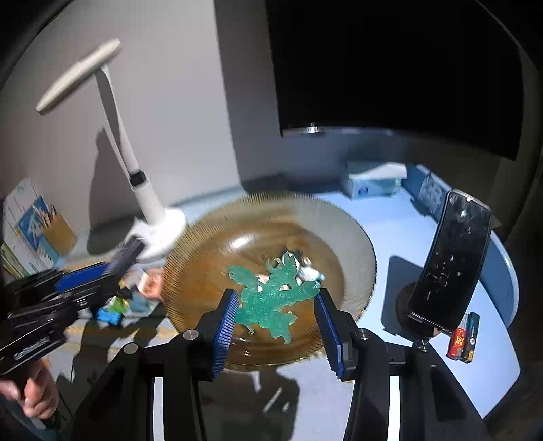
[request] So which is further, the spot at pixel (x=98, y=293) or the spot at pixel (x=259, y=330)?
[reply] the spot at pixel (x=259, y=330)
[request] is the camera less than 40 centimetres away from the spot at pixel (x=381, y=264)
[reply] yes
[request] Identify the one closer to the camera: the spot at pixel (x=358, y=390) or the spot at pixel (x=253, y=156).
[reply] the spot at pixel (x=358, y=390)
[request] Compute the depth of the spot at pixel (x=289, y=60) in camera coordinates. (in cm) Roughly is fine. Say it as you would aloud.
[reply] twenty-two centimetres
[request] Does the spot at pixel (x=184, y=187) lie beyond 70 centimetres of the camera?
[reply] no
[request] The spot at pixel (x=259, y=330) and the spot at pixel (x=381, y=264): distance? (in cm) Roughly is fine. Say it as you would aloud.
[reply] twenty-one centimetres
